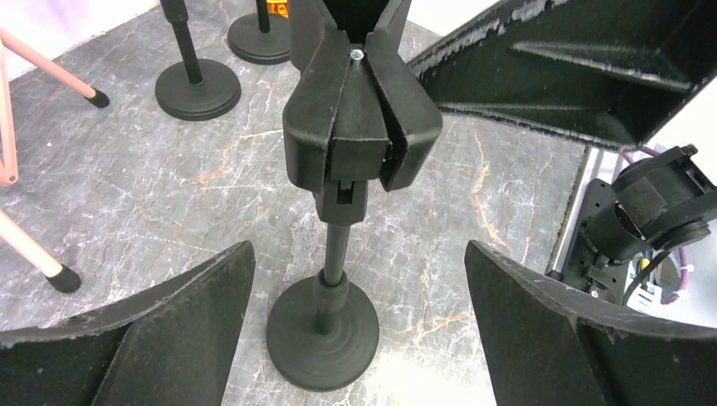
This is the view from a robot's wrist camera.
(1) In terms of distance from the camera, does point (509, 30) exceed point (383, 267)?
Solution: no
(2) Range to point (318, 177)?
Solution: 96 mm
(3) Which one is closer up, point (439, 140) or point (303, 208)?
Solution: point (303, 208)
(4) Which is closer to where the photo was taken from, point (238, 40) or point (363, 24)?
Solution: point (363, 24)
(5) Based on this photo, what's the distance between point (509, 30) and point (439, 140)?
Solution: 433 mm
(6) Distance from point (383, 267) to point (238, 40)?
Solution: 408 mm
